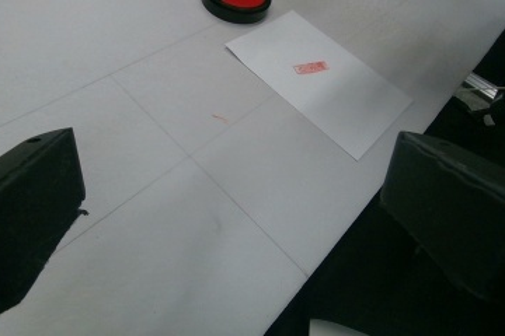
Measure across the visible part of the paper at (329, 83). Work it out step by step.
Physical span ≈ 14.8 cm
Edge pixels: (263, 26), (385, 131)
Span in the image = √((385 - 263)² + (131 - 26)²) = 161 px
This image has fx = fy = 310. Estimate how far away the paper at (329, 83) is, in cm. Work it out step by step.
Distance = focal length × physical span / span in the image = 310 × 14.8 / 161 = 28.5 cm
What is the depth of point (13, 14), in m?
0.24
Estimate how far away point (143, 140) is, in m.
0.21
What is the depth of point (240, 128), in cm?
22.9
